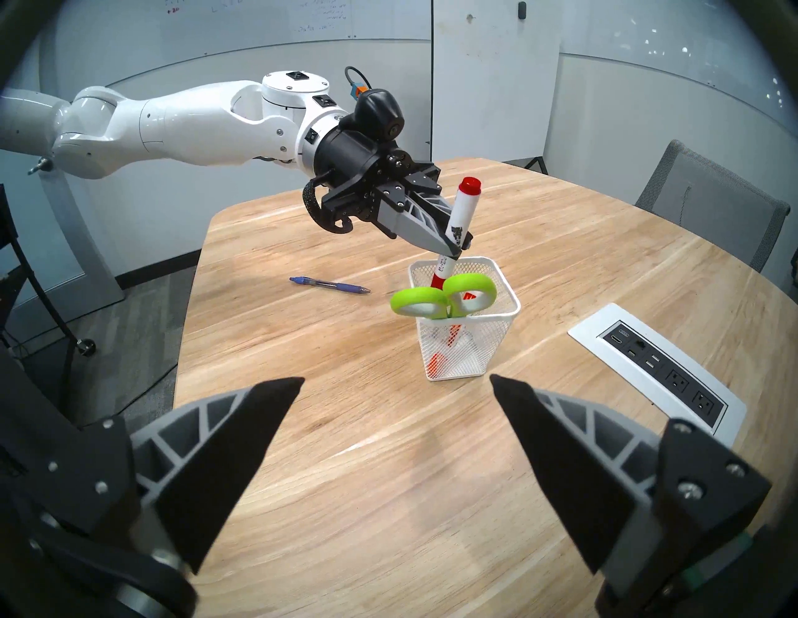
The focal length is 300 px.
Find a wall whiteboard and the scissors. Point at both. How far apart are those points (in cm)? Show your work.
Wall whiteboard: at (319, 22), depth ~ 149.0 cm
Scissors: at (443, 297), depth ~ 21.7 cm
Offset across the image ~ 166.8 cm
Depth offset = 149.0 - 21.7 = 127.3 cm
Straight-line distance = sqrt(offset across the image**2 + depth offset**2) = sqrt(166.8**2 + 127.3**2) = 209.8 cm
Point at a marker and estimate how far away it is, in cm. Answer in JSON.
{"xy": [462, 216], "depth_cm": 23.9}
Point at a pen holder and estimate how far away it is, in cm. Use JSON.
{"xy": [483, 344], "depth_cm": 29.6}
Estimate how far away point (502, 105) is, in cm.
209.9
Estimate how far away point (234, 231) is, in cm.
66.5
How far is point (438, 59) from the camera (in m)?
1.709
